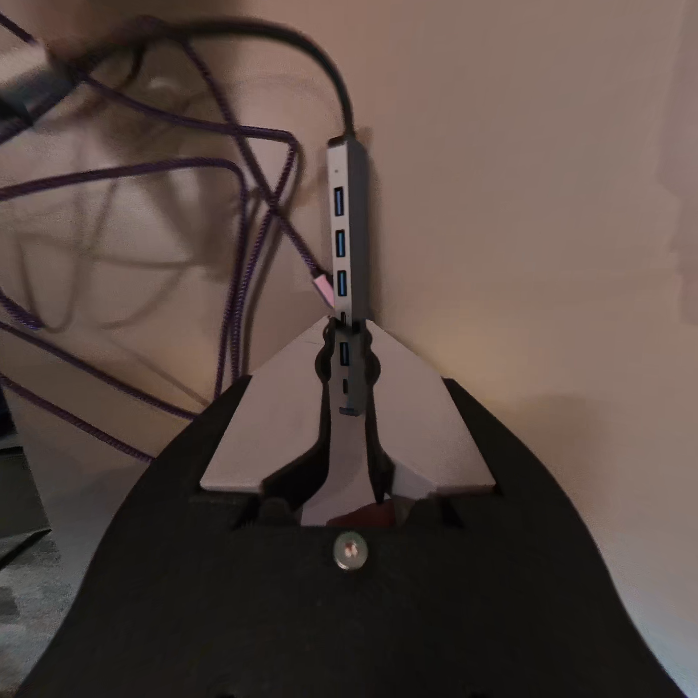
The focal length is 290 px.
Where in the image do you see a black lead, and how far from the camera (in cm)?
[328,65], 14.6 cm

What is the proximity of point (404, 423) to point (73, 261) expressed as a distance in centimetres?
21.8

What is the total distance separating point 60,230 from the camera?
0.569 ft

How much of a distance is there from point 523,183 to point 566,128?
0.03 m

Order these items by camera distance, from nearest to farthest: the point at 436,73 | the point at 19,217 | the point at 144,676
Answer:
the point at 144,676 < the point at 436,73 < the point at 19,217

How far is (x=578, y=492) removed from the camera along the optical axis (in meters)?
0.18

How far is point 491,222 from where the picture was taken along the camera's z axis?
15.7 centimetres

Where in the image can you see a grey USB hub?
[345, 226]

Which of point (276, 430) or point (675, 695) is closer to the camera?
point (675, 695)

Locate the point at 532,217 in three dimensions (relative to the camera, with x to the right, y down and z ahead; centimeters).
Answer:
(9.8, -7.0, 15.5)

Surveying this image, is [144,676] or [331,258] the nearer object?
[144,676]

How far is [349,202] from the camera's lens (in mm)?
141

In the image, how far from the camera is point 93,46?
0.501ft

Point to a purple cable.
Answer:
(151, 169)

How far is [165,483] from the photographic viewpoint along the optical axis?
0.208 ft

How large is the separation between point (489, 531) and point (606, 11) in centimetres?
22.7

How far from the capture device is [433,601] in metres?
0.04

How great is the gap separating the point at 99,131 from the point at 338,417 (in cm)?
21.1

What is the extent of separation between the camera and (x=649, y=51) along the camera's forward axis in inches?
5.42

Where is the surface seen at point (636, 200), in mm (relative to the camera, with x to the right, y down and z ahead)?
(147, -76, 150)
